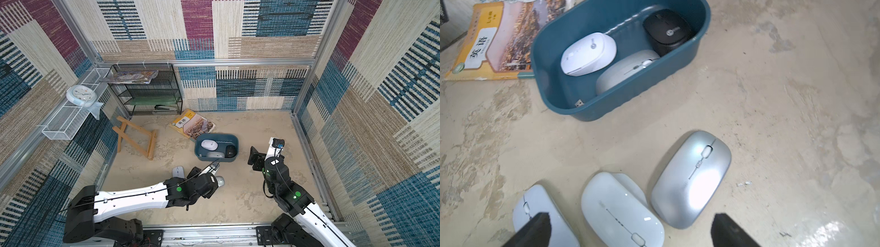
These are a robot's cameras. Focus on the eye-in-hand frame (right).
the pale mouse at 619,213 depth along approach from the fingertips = 7.6 cm
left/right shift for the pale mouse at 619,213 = 1.4 cm left
